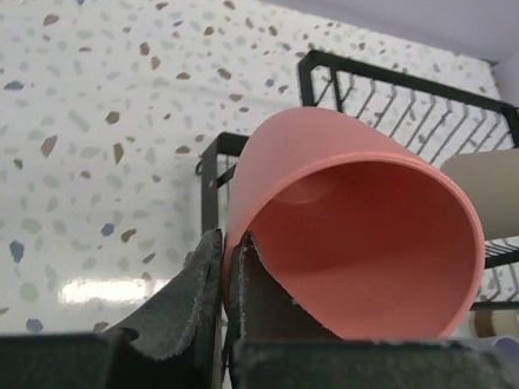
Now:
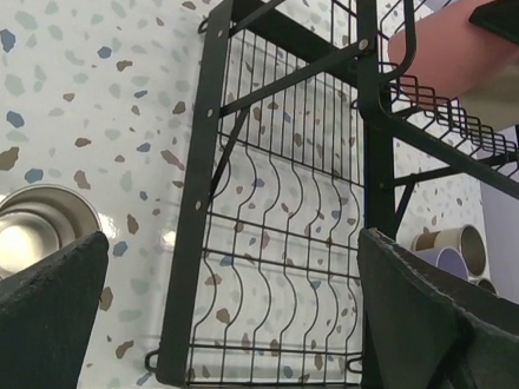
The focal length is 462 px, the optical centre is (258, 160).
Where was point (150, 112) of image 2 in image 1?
[160, 273]
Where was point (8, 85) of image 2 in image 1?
[24, 294]
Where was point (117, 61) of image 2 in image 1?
[121, 234]
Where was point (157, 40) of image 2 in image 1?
[157, 198]
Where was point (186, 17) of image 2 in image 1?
[182, 163]
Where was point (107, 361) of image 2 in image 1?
out of view
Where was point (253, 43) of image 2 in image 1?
hidden
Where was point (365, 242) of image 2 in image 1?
on the gripper
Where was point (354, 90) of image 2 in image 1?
hidden
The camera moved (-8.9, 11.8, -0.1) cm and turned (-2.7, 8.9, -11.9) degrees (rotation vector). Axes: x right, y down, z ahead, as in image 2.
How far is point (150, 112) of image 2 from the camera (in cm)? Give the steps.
In image 1: (160, 273)
Lens distortion: small
With the camera's turn undone = (160, 273) rotated by (2.7, -8.9, 11.9) degrees = (63, 224)
Parallax in y = 224 - 112 = 112 px
Pixels from centre = 224 - 160 = 64 px
Depth = (focal length · move down - pixels from centre · move ahead) / parallax = (462 · 11.8 - 64 · (-0.1)) / 112 = (5451.6 - (-6.4)) / 112 = 5458 / 112 = 48.7 cm
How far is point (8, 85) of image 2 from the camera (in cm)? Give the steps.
In image 1: (24, 294)
Lens distortion: small
With the camera's turn undone = (24, 294) rotated by (2.7, -8.9, 11.9) degrees = (-95, 220)
Parallax in y = 220 - 85 = 135 px
Pixels from centre = 220 - 160 = 60 px
Depth = (focal length · move down - pixels from centre · move ahead) / parallax = (462 · 11.8 - 60 · (-0.1)) / 135 = (5451.6 - (-6)) / 135 = 5457.6 / 135 = 40.4 cm
